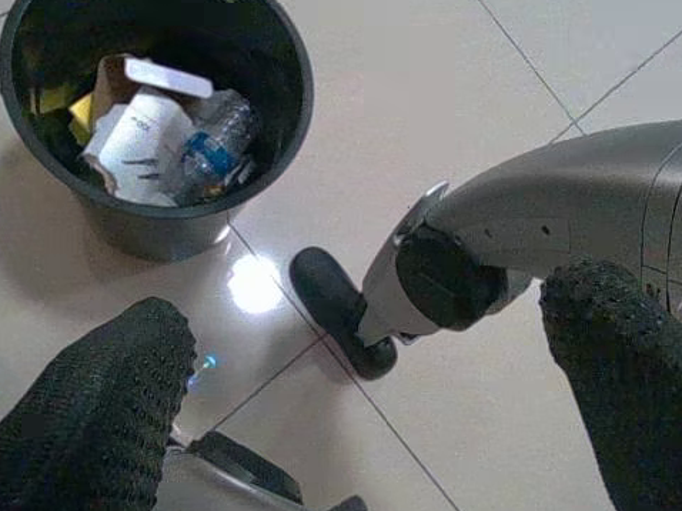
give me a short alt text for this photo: trash bin beside robot on tiled floor
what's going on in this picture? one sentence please a robot's wrist camera looks down at a shiny tiled floor with a dark bin of trash on it, with a grey robot limb on the right and dark textured gripper fingers at the edges.
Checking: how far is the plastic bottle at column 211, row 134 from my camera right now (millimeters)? 587 mm
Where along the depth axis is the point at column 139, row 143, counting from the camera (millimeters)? 559 mm
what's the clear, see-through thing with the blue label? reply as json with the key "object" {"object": "plastic bottle"}
